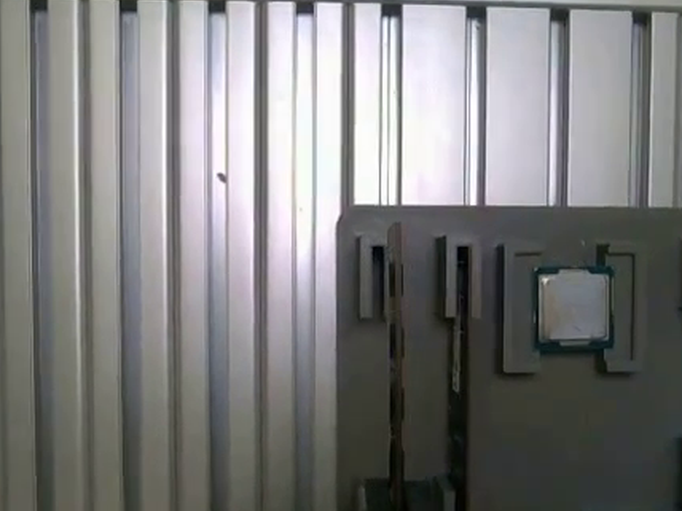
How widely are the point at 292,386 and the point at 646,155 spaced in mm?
198

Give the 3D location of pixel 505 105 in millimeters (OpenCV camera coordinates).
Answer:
(76, -69, 295)

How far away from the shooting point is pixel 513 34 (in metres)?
0.297

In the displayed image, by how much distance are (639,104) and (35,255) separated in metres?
0.289

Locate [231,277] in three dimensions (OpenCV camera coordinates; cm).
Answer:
(-5.0, 1.1, 28.9)

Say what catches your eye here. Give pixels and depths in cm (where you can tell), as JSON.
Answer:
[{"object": "square processor", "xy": [572, 306], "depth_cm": 27.2}, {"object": "ram", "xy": [395, 378]}, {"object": "grey tray", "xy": [540, 443], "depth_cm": 28.1}]

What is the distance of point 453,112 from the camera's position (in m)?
0.295

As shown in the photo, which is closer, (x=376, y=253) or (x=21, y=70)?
(x=376, y=253)

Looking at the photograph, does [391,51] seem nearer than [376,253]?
No

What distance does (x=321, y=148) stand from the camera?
0.292 m

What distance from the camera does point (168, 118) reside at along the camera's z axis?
291 millimetres

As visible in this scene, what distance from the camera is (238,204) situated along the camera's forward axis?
0.290 meters

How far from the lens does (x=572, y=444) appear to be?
282 millimetres

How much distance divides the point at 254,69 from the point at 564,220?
156 mm

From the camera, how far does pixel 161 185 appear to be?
0.950ft

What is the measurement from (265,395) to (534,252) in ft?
0.450

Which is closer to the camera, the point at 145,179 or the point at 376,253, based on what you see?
the point at 376,253

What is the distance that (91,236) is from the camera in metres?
0.288
